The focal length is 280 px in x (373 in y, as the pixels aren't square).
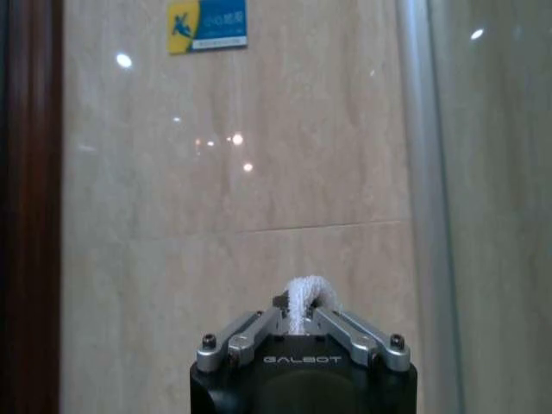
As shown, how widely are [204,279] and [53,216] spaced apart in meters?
0.22

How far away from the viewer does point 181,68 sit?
0.43 m

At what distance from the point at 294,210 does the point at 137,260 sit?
0.764 ft

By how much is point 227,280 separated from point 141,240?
133 mm

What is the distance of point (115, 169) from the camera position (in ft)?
1.35

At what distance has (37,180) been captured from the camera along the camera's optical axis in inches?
15.51

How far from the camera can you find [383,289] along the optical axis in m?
0.40

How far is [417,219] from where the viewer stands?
0.40 meters

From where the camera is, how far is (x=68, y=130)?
0.42 meters

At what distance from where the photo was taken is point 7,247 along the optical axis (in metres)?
0.39

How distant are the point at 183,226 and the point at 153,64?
0.643 feet

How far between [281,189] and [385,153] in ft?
0.53

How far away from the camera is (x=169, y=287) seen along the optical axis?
0.40 metres

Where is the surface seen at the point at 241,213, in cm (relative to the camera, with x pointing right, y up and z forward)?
(-5.4, -0.1, 40.7)

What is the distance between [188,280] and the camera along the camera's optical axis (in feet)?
1.30

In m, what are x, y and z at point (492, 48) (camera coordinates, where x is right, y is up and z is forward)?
(0.324, 0.186, 0.421)

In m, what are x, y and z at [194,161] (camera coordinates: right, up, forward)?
(-0.126, 0.056, 0.414)

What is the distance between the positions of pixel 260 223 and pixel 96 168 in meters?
0.25
